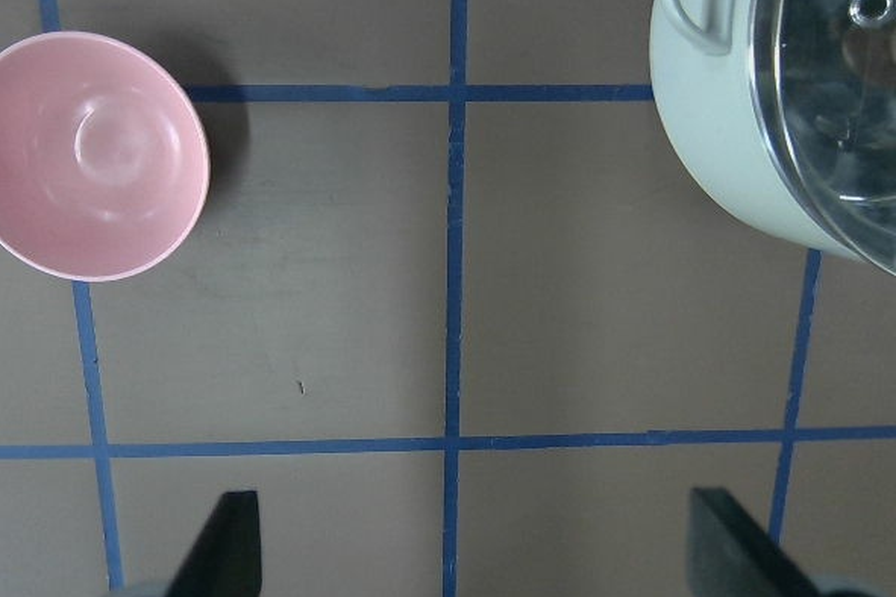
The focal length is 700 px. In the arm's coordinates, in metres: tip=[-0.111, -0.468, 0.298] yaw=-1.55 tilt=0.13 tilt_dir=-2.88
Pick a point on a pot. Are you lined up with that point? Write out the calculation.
Pot: at (772, 25)
Spot straight below the gripper: (419, 238)
Gap right in the picture ~ 0.149 m
Gap up in the picture ~ 0.118 m
Picture right, in the arm's axes = (cos(yaw), sin(yaw)) = (cos(-1.55), sin(-1.55)) = (0.021, -1.000)
Picture up, in the arm's axes = (-sin(yaw), cos(yaw)) = (1.000, 0.021)
Move = gap right * picture right + gap up * picture up = 0.149 * (0.021, -1.000) + 0.118 * (1.000, 0.021) = (0.121, -0.147) m
New position = tip + move = (-0.111, -0.468) + (0.121, -0.147) = (0.010, -0.615) m
Length of the move = sqrt(0.121**2 + (-0.147)**2) = 0.190 m
Lined up (within 0.02 m)? 0.190 >= 0.02, so no
